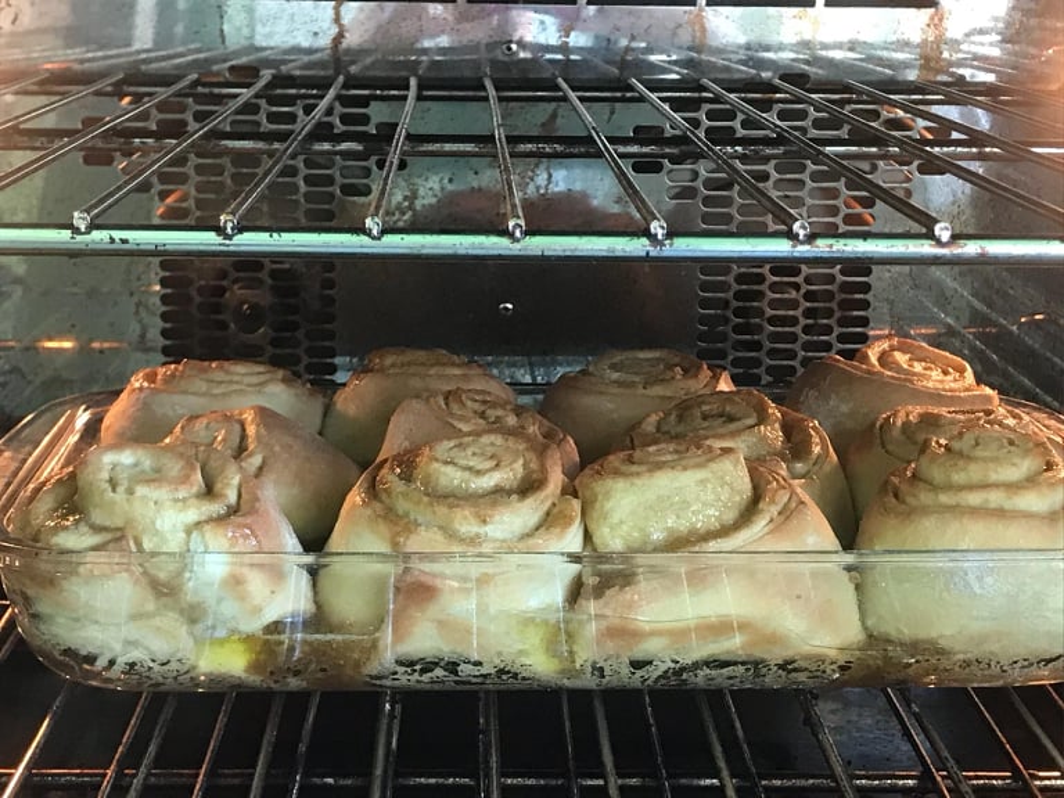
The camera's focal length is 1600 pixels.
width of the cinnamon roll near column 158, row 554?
0.090m.
